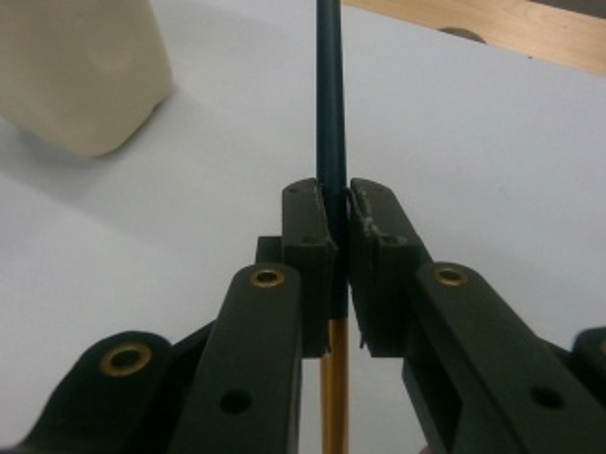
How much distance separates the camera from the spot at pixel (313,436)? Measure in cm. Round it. 16 cm
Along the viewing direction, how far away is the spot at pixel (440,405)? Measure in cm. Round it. 7 cm
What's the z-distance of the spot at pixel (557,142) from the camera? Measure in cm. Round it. 24 cm
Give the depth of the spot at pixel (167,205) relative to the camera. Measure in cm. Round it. 22 cm
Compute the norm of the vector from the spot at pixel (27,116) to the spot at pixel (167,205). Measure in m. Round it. 0.08 m
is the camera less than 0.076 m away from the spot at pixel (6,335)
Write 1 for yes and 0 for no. 0
